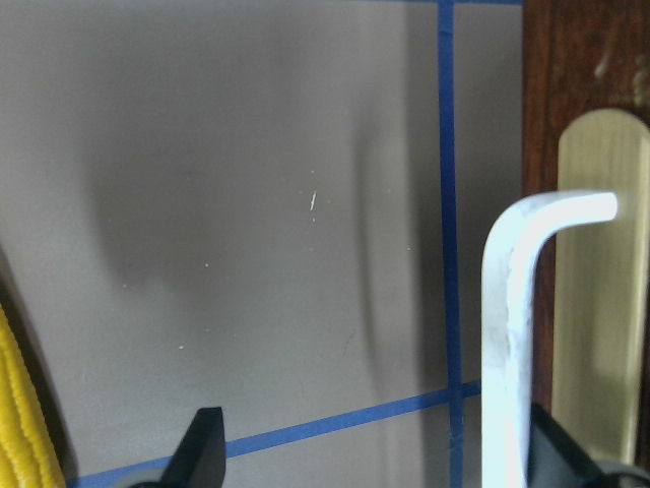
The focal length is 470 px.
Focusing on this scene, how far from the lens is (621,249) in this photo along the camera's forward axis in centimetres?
12.0

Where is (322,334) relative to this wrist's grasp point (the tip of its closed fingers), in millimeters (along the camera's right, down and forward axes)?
(-15, -6, 113)

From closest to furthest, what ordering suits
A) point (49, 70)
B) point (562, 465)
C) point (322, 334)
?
1. point (562, 465)
2. point (49, 70)
3. point (322, 334)

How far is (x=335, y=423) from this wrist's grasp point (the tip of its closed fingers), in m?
0.13

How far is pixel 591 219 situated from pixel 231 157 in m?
0.17

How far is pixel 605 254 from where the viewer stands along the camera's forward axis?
0.408 feet

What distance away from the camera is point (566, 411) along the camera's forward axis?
0.476 ft

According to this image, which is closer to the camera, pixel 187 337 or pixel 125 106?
pixel 125 106

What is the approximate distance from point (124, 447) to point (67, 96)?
17.9 centimetres

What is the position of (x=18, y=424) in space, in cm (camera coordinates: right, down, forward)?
(-13.7, 7.9, 20.8)

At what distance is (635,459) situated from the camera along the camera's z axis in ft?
0.41

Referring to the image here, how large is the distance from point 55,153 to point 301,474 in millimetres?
222

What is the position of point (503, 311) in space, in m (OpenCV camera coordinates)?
(0.046, 0.017, 0.124)

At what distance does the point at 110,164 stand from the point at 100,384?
112 millimetres

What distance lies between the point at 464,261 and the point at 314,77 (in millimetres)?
143

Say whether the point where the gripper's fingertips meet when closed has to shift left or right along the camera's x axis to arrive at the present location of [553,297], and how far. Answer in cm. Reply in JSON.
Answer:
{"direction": "right", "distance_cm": 5.9}

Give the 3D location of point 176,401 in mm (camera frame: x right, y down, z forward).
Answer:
(-82, 84, 254)

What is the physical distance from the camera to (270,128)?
245 mm

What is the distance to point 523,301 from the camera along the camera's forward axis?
12.1cm

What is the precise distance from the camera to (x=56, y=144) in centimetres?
21.6

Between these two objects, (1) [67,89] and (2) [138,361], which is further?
(2) [138,361]

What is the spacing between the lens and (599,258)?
126 millimetres

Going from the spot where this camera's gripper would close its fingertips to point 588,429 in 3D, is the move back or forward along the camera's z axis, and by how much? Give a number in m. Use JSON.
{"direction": "back", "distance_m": 0.022}

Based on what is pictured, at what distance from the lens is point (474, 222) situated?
293 millimetres

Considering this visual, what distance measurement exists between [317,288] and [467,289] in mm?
100

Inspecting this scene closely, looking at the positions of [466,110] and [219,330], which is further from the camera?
[466,110]

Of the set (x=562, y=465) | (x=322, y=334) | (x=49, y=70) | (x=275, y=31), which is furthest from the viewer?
(x=322, y=334)
